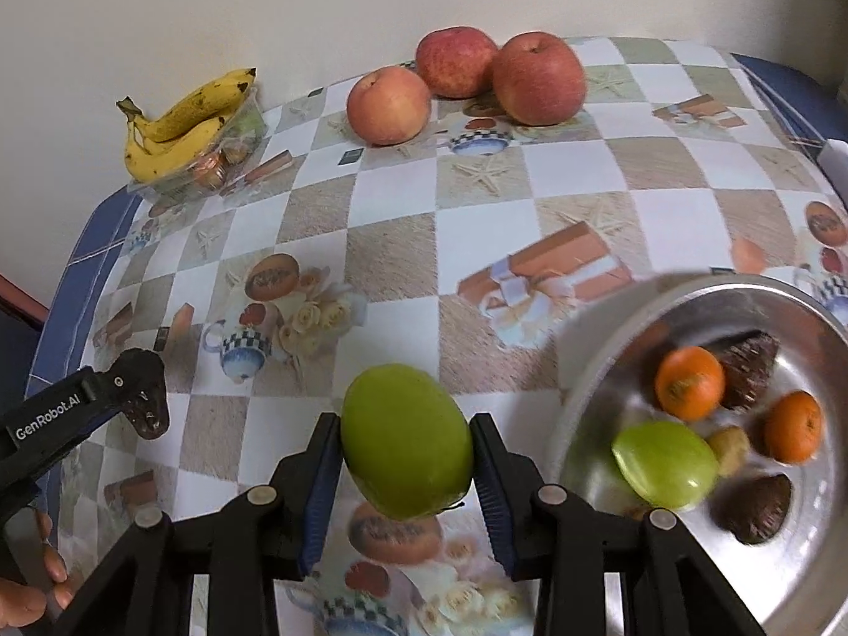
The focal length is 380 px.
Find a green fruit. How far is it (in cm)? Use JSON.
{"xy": [407, 439], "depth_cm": 10.0}
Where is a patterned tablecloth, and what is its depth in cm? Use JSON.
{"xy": [466, 234], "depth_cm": 24.1}
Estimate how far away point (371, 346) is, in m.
0.237
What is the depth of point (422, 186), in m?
0.270
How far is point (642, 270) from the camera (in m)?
0.193
